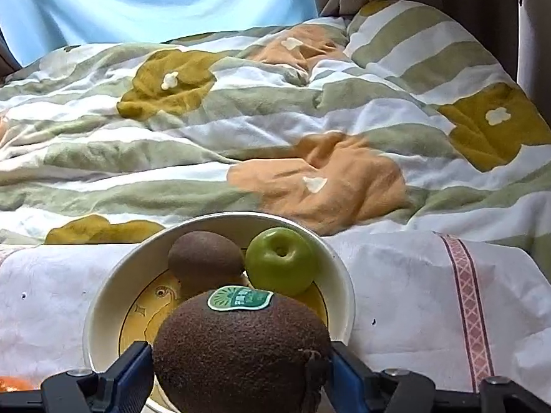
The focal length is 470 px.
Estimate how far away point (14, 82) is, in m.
1.374
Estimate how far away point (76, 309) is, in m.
0.403
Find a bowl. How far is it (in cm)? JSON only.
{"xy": [103, 307], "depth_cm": 36.1}
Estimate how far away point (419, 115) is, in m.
0.756
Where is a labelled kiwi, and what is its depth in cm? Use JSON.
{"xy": [243, 366], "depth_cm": 11.8}
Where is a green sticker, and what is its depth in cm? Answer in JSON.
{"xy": [239, 297], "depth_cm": 13.2}
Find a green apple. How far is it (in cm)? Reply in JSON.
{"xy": [283, 260], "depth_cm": 32.8}
